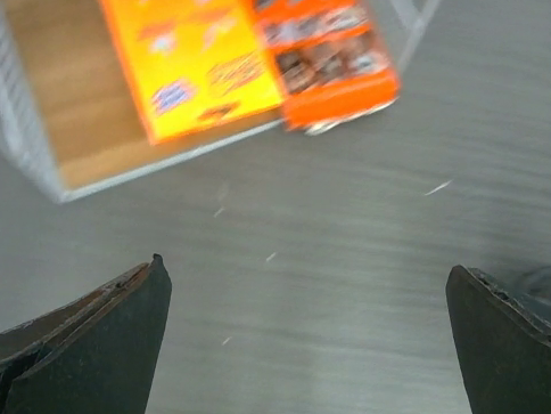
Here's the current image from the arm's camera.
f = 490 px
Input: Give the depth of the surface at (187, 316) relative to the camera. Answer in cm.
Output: 38.0
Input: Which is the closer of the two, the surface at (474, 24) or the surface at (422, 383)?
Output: surface at (422, 383)
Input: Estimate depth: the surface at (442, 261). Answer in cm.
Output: 40.6
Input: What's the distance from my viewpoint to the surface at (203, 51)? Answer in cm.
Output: 38.6
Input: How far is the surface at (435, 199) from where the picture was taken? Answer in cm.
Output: 42.3
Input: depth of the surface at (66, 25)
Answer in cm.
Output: 43.4
